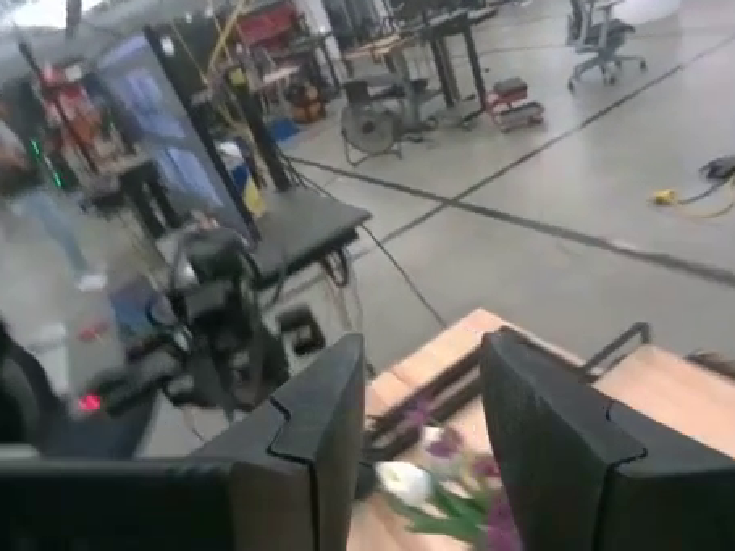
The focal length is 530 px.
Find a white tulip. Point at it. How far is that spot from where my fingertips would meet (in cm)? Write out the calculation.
Where the fingertips would meet: at (424, 352), depth ≈ 10.9 cm
White tulip: at (406, 480), depth ≈ 42.4 cm
Forward = object depth - fingertip depth = 42.4 - 10.9 = 31.5 cm
Right of the fingertips ≈ 1.6 cm
Down from the fingertips ≈ 15.8 cm
Total distance = sqrt(forward^2 + right^2 + down^2) = sqrt(31.5^2 + 1.6^2 + 15.8^2) = 35.3 cm
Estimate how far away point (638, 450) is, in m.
0.061
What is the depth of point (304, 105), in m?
5.382
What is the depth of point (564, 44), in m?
5.209
